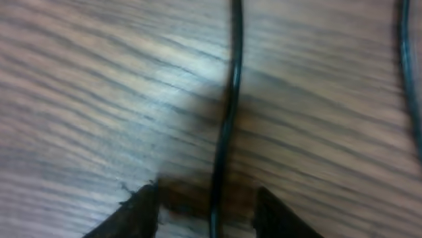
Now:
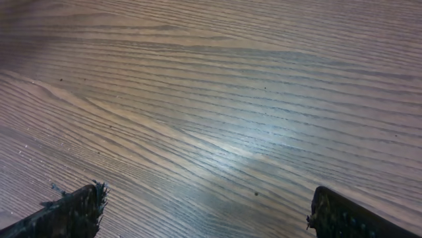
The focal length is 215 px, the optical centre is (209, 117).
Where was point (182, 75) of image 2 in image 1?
out of view
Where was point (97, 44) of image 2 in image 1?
out of view
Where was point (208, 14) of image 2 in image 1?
out of view
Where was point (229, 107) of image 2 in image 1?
out of view
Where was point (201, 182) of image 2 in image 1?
out of view
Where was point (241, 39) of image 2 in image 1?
out of view
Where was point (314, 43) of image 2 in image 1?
out of view
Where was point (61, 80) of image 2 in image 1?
out of view
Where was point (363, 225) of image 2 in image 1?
on the gripper
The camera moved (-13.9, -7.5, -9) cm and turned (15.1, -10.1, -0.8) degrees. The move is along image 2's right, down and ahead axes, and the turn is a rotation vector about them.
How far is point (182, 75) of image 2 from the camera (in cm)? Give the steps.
Same point in image 1: out of view, so can't triangulate
Depth by eye ≈ 25.4 cm
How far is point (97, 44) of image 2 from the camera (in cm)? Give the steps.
Same point in image 1: out of view, so can't triangulate
Depth by eye ≈ 28.7 cm
